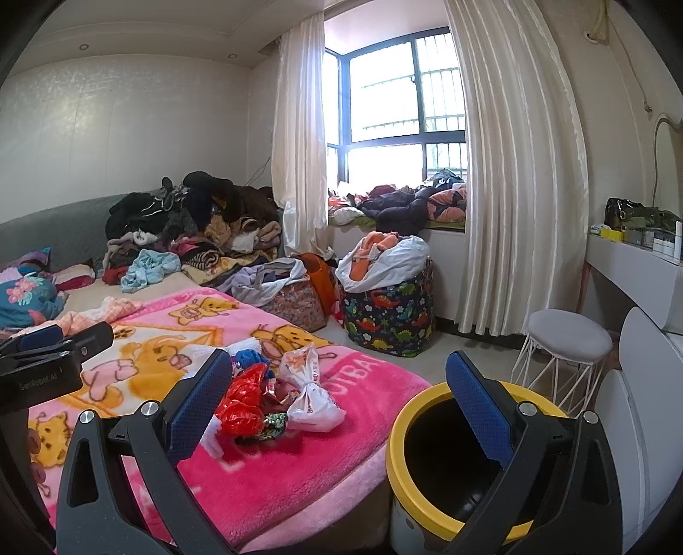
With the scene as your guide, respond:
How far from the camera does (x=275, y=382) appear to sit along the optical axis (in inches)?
14.48

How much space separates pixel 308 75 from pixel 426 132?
1.116 m

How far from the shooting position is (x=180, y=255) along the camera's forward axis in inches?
60.57

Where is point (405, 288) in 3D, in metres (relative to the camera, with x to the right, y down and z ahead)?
(0.307, 0.039, 1.206)

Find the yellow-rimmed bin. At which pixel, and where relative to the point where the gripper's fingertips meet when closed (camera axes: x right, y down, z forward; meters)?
[431, 410], offset (0.127, 0.146, 0.190)

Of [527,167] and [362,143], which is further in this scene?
[362,143]

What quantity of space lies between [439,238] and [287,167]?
49.84 inches

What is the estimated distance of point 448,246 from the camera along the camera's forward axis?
1416 millimetres

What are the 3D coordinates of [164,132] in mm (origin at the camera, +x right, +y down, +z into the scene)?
(-1646, -1381, 1752)

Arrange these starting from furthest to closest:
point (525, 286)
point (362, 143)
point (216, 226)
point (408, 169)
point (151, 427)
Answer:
point (362, 143)
point (408, 169)
point (216, 226)
point (525, 286)
point (151, 427)

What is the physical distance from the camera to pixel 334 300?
6.261ft

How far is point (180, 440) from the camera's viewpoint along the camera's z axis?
0.200 feet

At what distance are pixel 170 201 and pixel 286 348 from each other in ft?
5.417

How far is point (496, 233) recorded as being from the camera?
1107 millimetres

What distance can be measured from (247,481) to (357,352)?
0.337 m

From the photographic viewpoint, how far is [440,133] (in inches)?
74.40

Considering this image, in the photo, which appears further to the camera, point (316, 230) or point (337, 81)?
point (337, 81)

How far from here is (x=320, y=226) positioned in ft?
6.175
